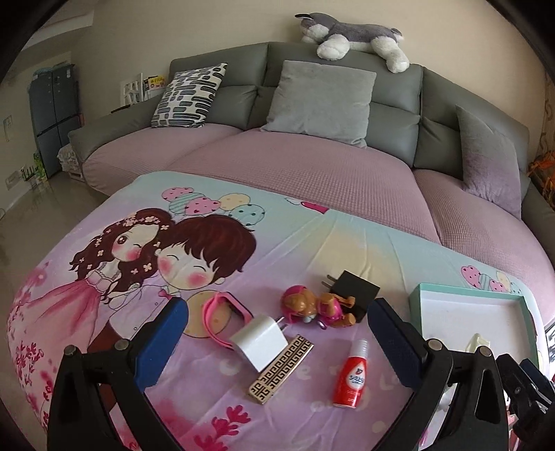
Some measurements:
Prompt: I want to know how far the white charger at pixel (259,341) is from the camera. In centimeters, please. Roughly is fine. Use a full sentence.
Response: The camera sees the white charger at pixel (259,341) at a depth of 17 centimeters.

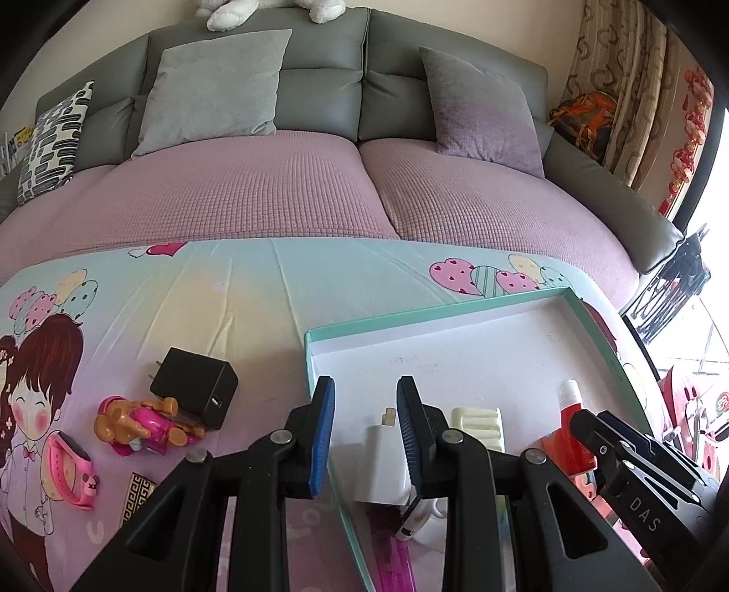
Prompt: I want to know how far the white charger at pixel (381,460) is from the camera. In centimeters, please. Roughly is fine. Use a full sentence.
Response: The camera sees the white charger at pixel (381,460) at a depth of 12 centimeters.

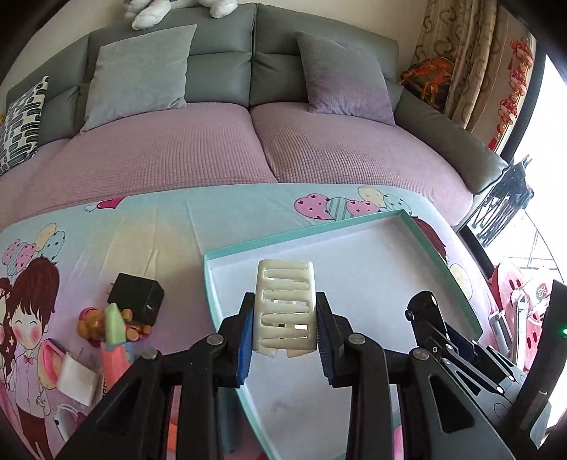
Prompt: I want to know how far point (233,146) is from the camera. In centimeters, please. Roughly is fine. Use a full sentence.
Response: The camera sees point (233,146) at a depth of 43 centimeters.

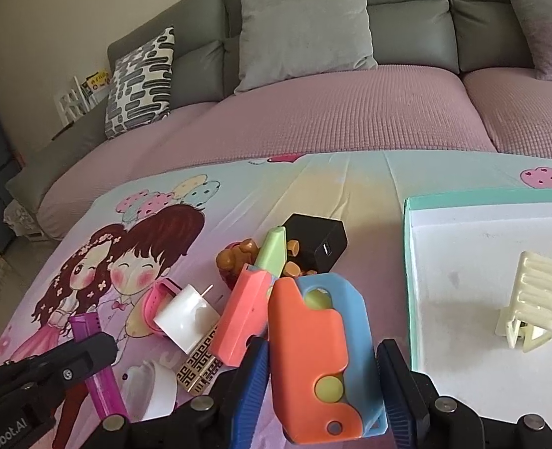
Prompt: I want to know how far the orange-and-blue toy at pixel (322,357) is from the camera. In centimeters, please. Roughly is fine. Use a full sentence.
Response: The camera sees the orange-and-blue toy at pixel (322,357) at a depth of 10 centimeters.

